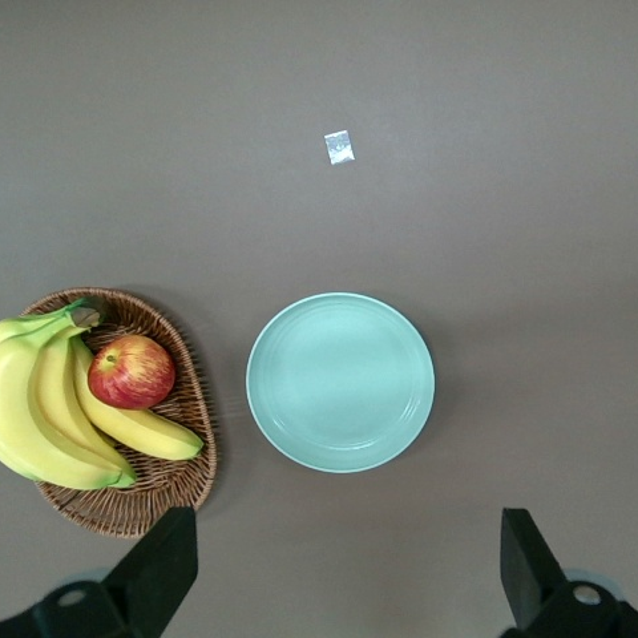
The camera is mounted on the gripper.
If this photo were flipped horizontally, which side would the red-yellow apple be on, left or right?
Right.
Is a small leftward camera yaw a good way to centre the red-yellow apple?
Yes.
